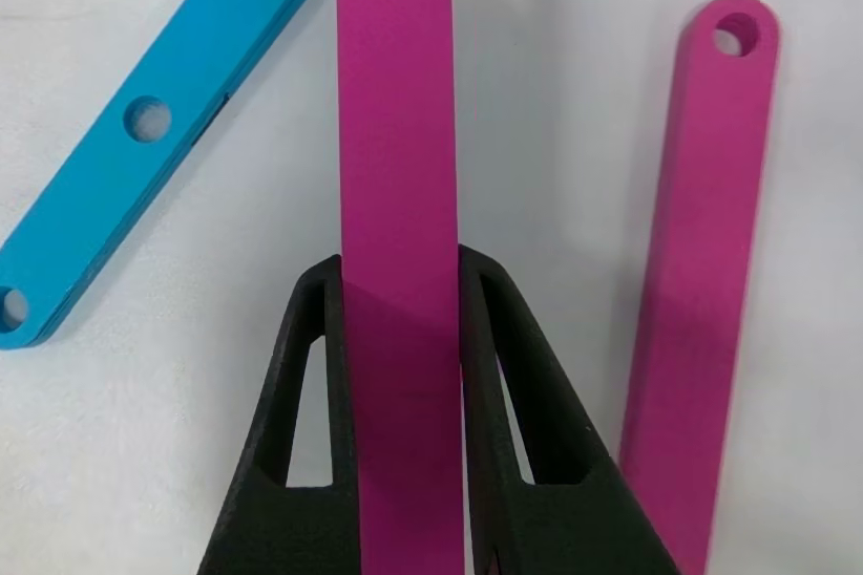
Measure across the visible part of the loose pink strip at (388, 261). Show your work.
Real span ≈ 2.0 cm
Endpoints: (341, 263), (458, 260)
Span in the image = √((458 - 341)² + (263 - 260)²) = 117 px
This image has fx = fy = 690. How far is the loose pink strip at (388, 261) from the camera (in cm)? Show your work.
Distance = focal length × real span / span in the image = 690 × 2.0 / 117 = 11.8 cm
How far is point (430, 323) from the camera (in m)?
0.120
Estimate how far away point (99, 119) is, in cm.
14.5
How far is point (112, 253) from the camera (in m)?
0.151
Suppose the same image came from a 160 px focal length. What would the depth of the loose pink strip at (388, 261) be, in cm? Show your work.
Distance = focal length × real span / span in the image = 160 × 2.0 / 117 = 2.7 cm
